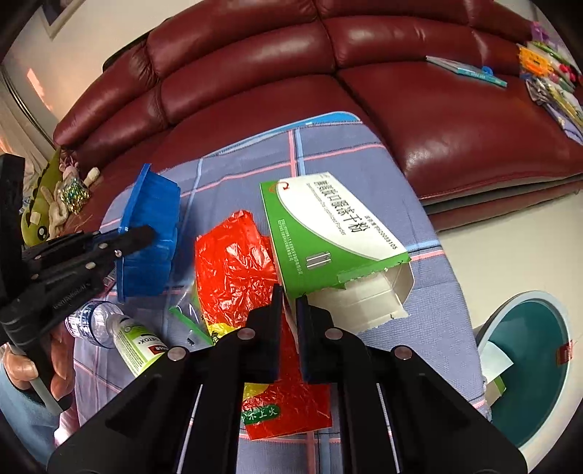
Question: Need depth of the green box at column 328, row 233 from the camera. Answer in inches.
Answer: 5.5 in

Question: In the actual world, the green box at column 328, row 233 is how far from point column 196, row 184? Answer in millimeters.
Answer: 272 mm

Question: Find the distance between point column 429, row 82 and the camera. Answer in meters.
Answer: 0.433 m

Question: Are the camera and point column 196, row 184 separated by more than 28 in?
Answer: No

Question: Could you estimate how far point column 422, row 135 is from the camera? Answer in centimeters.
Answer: 34.9 cm

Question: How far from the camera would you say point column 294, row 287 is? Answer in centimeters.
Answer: 11.4 cm

